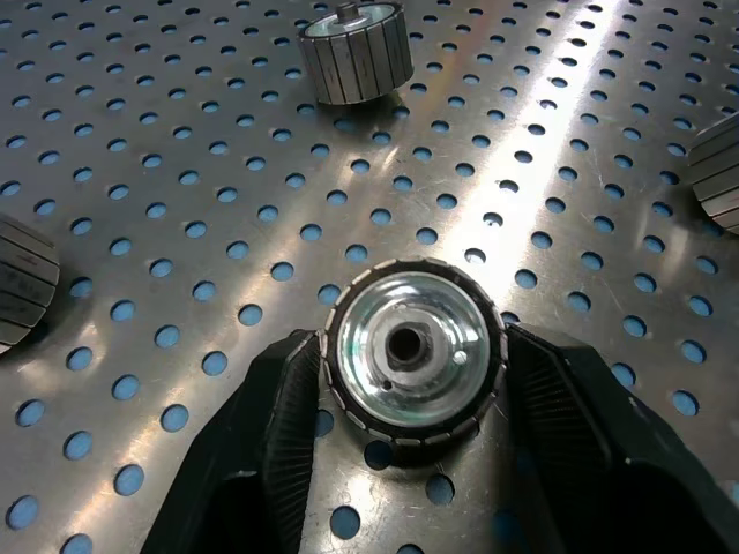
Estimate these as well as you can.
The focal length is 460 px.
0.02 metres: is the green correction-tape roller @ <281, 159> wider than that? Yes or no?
This photo doesn't show any green correction-tape roller.
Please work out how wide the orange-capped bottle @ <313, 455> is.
I don't see any orange-capped bottle in this image.
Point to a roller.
<415, 350>
